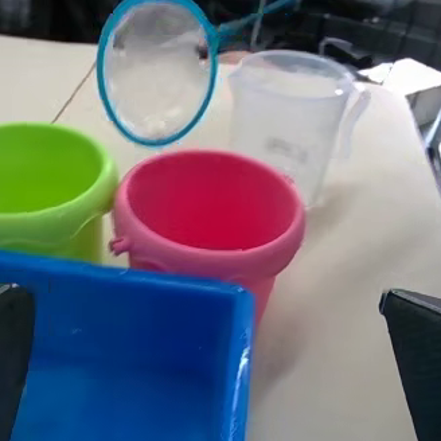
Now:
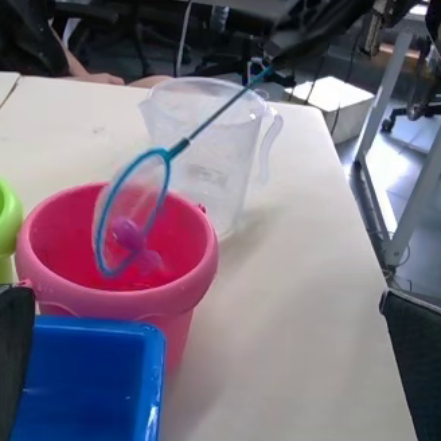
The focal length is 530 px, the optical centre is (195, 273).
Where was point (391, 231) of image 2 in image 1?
out of view
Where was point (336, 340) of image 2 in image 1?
hidden
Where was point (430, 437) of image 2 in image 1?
on the gripper
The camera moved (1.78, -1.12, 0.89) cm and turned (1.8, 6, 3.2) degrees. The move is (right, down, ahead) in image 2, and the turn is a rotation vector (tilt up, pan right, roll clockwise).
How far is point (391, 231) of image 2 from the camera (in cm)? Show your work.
Same point in image 1: out of view, so can't triangulate
Depth by eye ≈ 152.2 cm
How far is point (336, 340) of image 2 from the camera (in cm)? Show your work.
Same point in image 1: hidden, so can't triangulate
Depth by eye ≈ 36.8 cm
